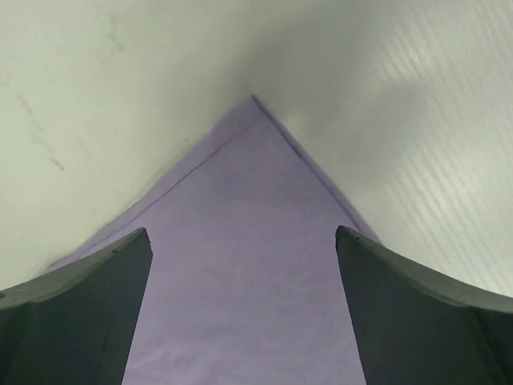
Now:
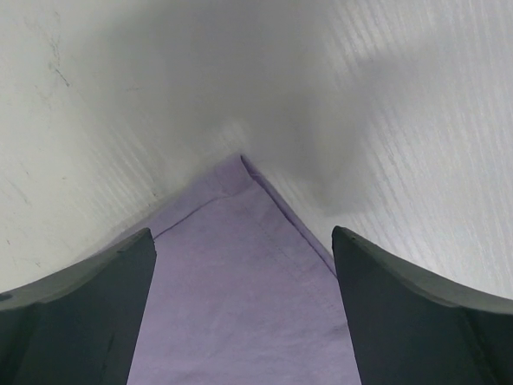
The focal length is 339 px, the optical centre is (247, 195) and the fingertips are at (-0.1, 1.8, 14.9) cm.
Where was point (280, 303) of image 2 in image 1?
[297, 244]
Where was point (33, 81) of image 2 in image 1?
[96, 49]
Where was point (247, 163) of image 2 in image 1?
[259, 102]
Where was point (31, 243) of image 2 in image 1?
[90, 193]
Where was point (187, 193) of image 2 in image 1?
[211, 136]
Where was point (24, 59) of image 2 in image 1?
[91, 32]
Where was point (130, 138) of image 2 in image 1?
[167, 91]
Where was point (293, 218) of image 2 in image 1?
[302, 153]
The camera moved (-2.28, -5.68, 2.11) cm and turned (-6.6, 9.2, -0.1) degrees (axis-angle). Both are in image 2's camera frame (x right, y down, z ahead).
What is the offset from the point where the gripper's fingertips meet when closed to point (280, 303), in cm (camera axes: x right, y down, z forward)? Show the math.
In image 1: (297, 244)
Lens distortion: small
Corrected for the turn = (297, 244) rotated by (6.6, -9.2, 0.1) degrees = (242, 204)
Parallax in y = 204 - 303 = -99 px
Pixels from centre = 204 - 195 = 9 px
Depth = (focal length * move down - pixels from centre * move ahead) / parallax = (339 * (-5.68) - 9 * 2.11) / (-99) = (-1925.52 - 18.99) / (-99) = -1944.51 / (-99) = 19.6 cm
Right of the camera = (x - centre x) * depth / focal length = (280 - 247) * 19.6 / 339 = 1.9 cm
Down from the camera = (y - centre y) * depth / focal length = (303 - 195) * 19.6 / 339 = 6.2 cm
From the fingertips = (right, down, depth) - fingertips = (1.9, 6.2, 19.6) - (-0.1, 1.8, 14.9) = (2.0, 4.4, 4.7) cm
Would closing now pinch that exact spot? no
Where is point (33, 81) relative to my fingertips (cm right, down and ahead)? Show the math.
In image 1: (96, 49)
Lens distortion: small
Corrected for the turn = (96, 49) rotated by (6.6, -9.2, 0.1) degrees = (13, -17)
Parallax in y = -17 - 81 = -98 px
Pixels from centre = -17 - 195 = -212 px
Depth = (focal length * move down - pixels from centre * move ahead) / parallax = (339 * (-5.68) - (-212) * 2.11) / (-98) = (-1925.52 - (-447.32)) / (-98) = -1478.2 / (-98) = 15.1 cm
Right of the camera = (x - centre x) * depth / focal length = (33 - 247) * 15.1 / 339 = -9.5 cm
Down from the camera = (y - centre y) * depth / focal length = (81 - 195) * 15.1 / 339 = -5.1 cm
From the fingertips = (right, down, depth) - fingertips = (-9.5, -5.1, 15.1) - (-0.1, 1.8, 14.9) = (-9.4, -6.9, 0.2) cm
Would closing now pinch that exact spot? no
